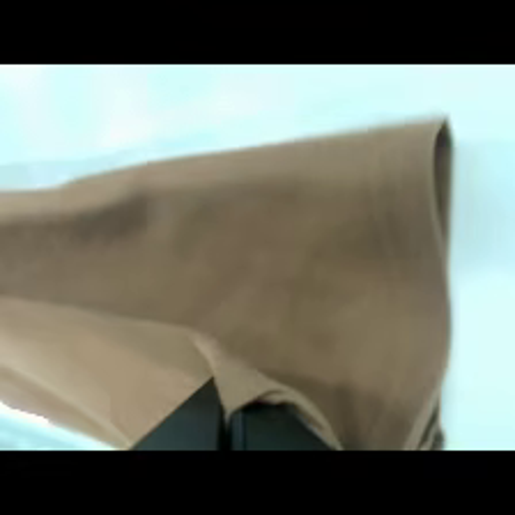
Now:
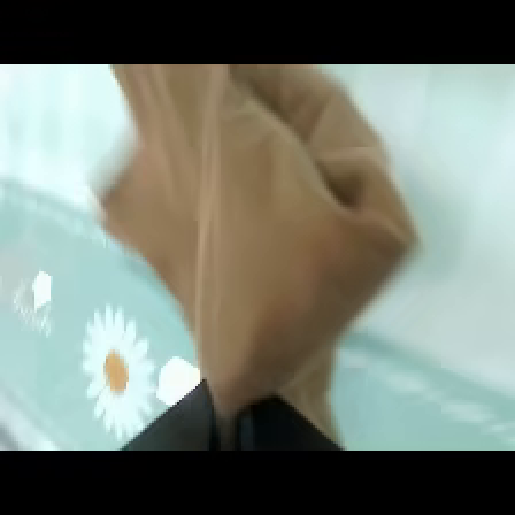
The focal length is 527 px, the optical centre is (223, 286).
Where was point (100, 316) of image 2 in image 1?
out of view
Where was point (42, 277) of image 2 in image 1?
out of view
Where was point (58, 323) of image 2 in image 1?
out of view
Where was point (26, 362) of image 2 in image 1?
out of view
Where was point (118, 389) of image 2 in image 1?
out of view
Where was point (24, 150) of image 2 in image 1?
out of view
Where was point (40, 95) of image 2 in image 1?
out of view
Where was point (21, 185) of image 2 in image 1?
out of view
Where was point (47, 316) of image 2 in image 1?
out of view
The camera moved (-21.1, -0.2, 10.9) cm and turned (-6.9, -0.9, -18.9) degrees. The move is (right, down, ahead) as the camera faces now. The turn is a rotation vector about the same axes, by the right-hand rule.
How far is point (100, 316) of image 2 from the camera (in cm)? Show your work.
Match in image 1: out of view, so can't triangulate
Depth by eye: about 51.6 cm
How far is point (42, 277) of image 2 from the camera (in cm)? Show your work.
Match in image 1: out of view, so can't triangulate
Depth by eye: about 59.7 cm
